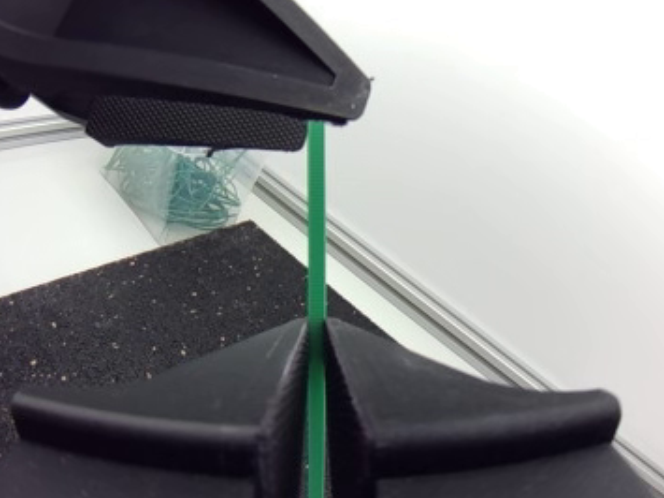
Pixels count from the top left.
I need to know: is point <210, 317> over 20 centimeters from the camera? Answer: yep
How far does point <649, 287> lie from the point of view of this shot? Answer in a sentence. Answer: It's roughly 46.6 centimeters from the lens.
Find the real distance, not the image one, between point <45, 219> and point <210, 317>. Tell me briefly. Answer: Estimated: 27.8 centimeters.
Does the camera see point <64, 352> at a greater distance than point <221, 253>? Answer: nope
How far is it from point <64, 352> over to point <567, 156>? Tell me briefly. Answer: Roughly 63.5 centimeters in a straight line.
Quick one: depth of point <567, 156>? Answer in a sentence. Answer: It's 49.4 centimeters away.
